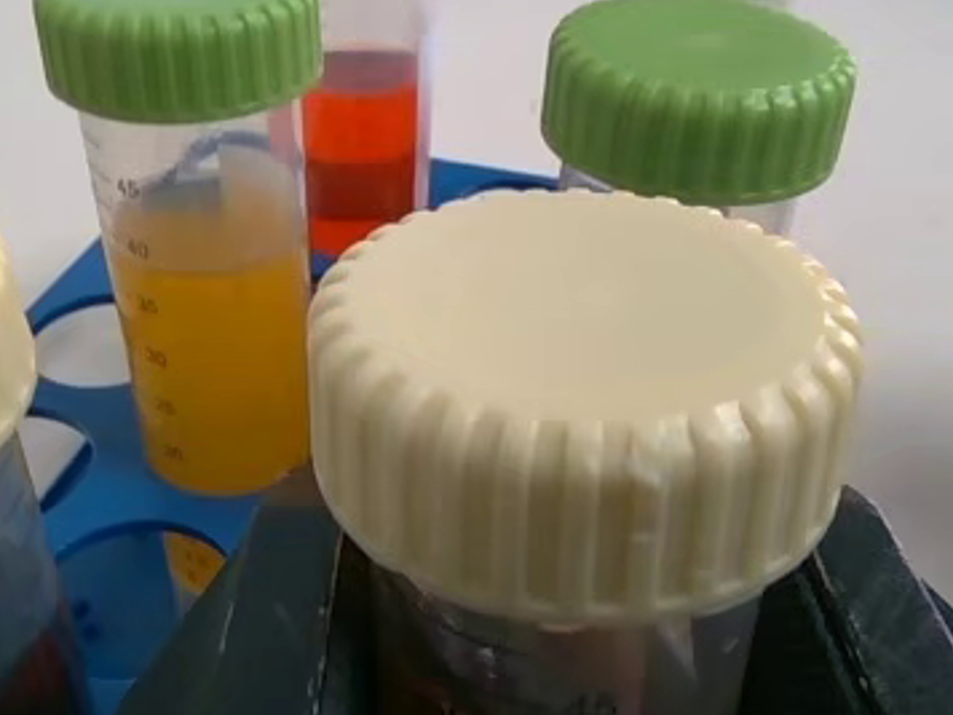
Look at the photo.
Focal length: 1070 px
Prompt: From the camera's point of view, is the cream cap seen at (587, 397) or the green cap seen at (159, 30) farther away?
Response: Between the green cap seen at (159, 30) and the cream cap seen at (587, 397), the more distant from the lens is the green cap.

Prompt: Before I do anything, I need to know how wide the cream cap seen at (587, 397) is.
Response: Width-wise, the cream cap seen at (587, 397) comes in at 3.2 centimetres.

